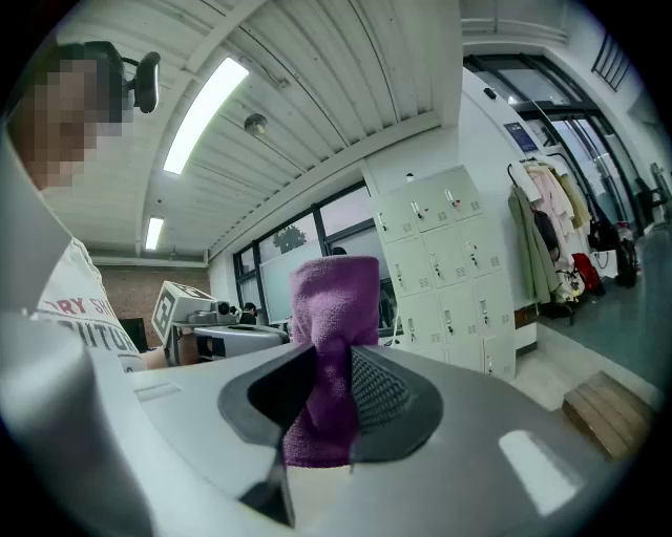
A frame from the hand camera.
1. Estimate the distance between the camera and point x=350, y=337. Measure in m.
approximately 0.10 meters
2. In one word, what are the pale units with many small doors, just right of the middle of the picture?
Lockers
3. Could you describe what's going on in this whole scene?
A gripper is holding a piece of purple fabric in a bright indoor room with a white ceiling and long lights. A person with a blurred face is on the left, wearing a light top with lettering on it. Pale lockers stand behind the gripper, and clothes hang on a rack near large glass windows or doors on the right.
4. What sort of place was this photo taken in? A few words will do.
An indoor workspace with lockers
